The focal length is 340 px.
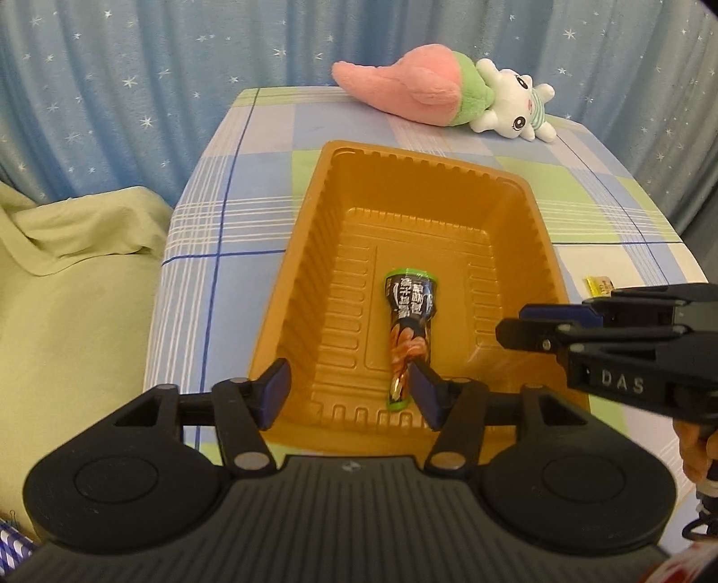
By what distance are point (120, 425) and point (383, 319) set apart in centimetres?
22.4

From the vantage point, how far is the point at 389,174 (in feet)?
1.039

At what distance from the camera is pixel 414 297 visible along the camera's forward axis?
0.863 feet

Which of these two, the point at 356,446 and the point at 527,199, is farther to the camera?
the point at 527,199

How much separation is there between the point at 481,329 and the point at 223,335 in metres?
0.217

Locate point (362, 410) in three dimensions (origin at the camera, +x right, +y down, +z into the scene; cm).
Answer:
(0.9, 9.0, 22.8)

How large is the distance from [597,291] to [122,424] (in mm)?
411

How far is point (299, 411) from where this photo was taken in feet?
0.703

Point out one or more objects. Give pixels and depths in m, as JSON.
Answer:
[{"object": "plush carrot-and-rabbit toy", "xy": [448, 94], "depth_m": 0.394}, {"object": "blue star-printed curtain", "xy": [134, 89], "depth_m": 0.524}, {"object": "pale green fabric", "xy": [67, 291], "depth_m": 0.638}, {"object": "counter", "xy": [269, 215], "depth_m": 0.337}]

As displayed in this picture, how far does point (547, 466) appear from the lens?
0.169 ft

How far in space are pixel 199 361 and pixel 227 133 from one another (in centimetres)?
35.4

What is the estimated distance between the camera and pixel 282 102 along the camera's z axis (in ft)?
1.701

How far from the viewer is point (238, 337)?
0.257m

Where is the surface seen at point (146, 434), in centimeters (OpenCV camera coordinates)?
(-4.7, 3.5, 6.1)

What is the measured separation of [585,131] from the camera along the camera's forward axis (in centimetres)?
58.6

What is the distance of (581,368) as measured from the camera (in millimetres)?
118

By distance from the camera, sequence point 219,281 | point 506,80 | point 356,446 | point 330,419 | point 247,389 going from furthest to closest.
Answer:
point 506,80 > point 219,281 > point 330,419 > point 356,446 > point 247,389

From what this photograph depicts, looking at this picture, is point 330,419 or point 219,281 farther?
point 219,281
